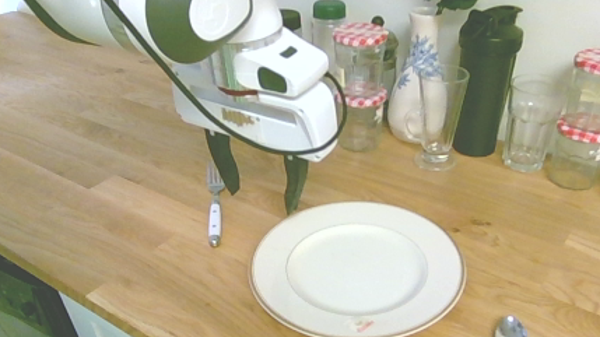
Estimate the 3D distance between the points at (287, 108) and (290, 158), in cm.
6.5
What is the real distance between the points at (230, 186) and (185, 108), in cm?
10.9
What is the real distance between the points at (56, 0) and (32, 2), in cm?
2.7
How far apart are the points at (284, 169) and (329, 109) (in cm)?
9.7
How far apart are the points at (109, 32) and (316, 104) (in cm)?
19.0
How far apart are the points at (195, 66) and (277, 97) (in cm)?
11.3
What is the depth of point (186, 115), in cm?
63.5
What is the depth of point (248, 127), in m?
0.597
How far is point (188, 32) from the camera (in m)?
0.418
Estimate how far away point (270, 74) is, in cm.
51.6
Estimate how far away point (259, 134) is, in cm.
59.5
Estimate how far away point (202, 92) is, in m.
0.604
